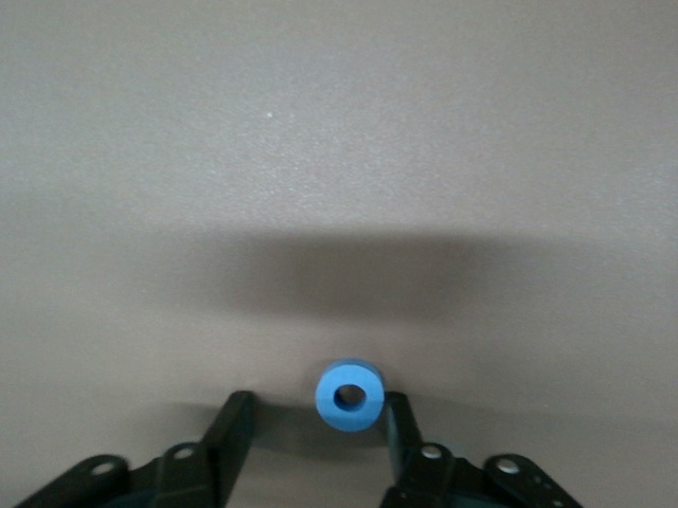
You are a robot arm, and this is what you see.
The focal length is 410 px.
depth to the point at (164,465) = 11 centimeters
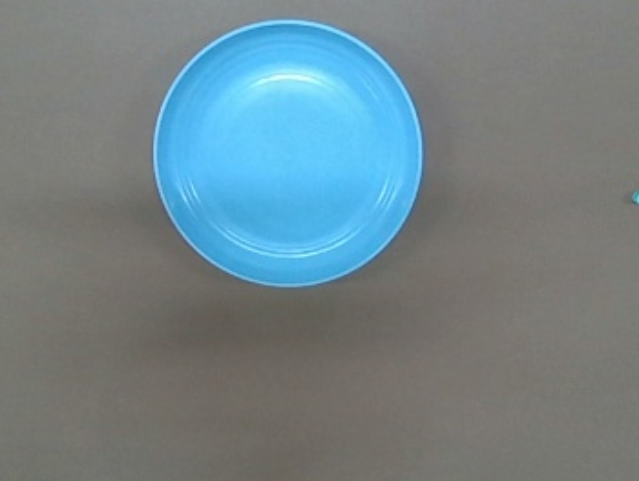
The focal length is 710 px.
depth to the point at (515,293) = 58 centimeters
